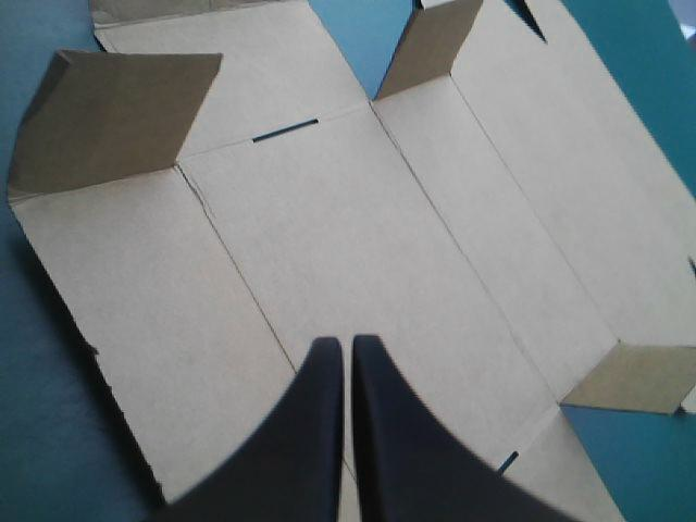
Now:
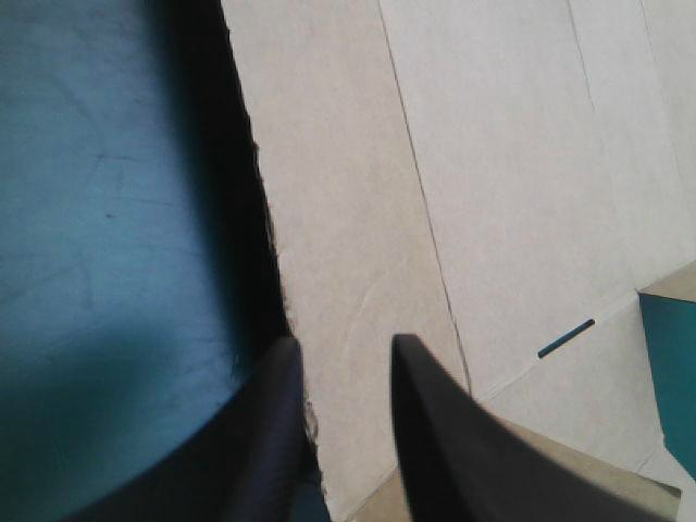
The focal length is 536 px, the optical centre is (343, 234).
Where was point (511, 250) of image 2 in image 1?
hidden
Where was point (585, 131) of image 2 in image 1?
[464, 285]
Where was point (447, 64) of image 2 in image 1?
[319, 301]
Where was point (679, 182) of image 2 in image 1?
[578, 278]
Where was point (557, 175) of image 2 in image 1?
[446, 337]
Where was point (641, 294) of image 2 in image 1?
[562, 401]
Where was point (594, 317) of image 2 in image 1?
[517, 444]
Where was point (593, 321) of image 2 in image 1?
[517, 448]
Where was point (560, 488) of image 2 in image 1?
on the gripper
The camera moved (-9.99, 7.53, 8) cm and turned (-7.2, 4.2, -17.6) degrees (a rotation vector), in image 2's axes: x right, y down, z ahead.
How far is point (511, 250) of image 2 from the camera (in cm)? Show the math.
Match in image 1: hidden, so can't triangulate
Estimated depth ≈ 28.5 cm
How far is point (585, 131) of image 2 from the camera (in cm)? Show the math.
Match in image 1: (464, 285)
Lens distortion: small
With the camera's turn undone = (464, 285) rotated by (7.2, -4.2, 17.6) degrees = (413, 246)
Shift in x = 413 - 585 = -172 px
Pixels from centre = 413 - 343 = 70 px
Depth = (focal length · move right - pixels from centre · move ahead) / shift = (536 · (-9.99) - 70 · 8) / (-172) = (-5354.64 - 560) / (-172) = -5914.64 / (-172) = 34.4 cm
